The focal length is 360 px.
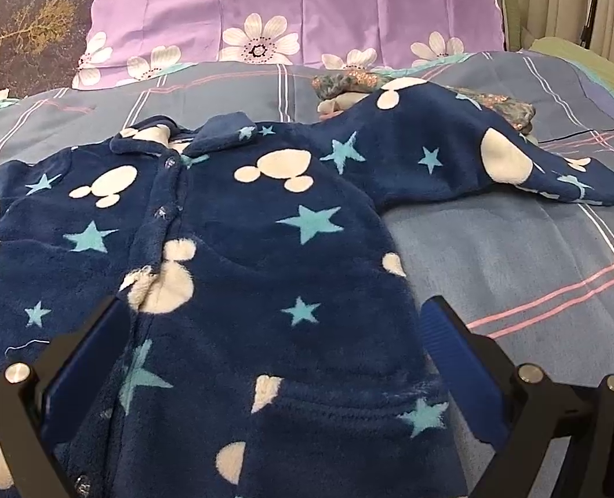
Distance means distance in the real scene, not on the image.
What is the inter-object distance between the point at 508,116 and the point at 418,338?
0.365 meters

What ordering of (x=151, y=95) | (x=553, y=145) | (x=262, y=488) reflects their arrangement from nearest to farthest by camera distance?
(x=262, y=488), (x=553, y=145), (x=151, y=95)

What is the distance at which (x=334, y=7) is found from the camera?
91.0 cm

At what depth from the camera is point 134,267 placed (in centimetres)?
25.8

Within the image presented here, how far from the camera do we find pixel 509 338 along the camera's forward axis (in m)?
0.230

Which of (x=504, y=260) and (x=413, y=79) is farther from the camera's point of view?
(x=413, y=79)

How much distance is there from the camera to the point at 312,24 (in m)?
0.921

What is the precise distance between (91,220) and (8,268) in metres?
0.100

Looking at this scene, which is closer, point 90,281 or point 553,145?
point 90,281

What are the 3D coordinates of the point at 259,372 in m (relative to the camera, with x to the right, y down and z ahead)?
(-0.027, 0.075, 0.205)

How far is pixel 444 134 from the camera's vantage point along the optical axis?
322 millimetres

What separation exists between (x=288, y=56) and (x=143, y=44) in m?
0.463

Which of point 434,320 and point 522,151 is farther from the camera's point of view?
point 522,151

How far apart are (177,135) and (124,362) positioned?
394 mm

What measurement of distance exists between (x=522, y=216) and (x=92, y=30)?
1271 mm

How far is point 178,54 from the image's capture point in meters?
0.900

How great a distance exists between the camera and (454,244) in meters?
0.293

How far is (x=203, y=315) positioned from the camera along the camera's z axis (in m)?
0.232

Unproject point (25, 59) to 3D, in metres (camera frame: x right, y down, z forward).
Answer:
(-0.992, -0.638, 0.832)

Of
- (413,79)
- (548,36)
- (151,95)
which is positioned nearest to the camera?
(413,79)

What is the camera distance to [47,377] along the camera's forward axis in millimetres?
64

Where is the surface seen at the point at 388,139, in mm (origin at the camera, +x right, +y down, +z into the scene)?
(84, -108, 344)

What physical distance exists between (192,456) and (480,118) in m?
0.376
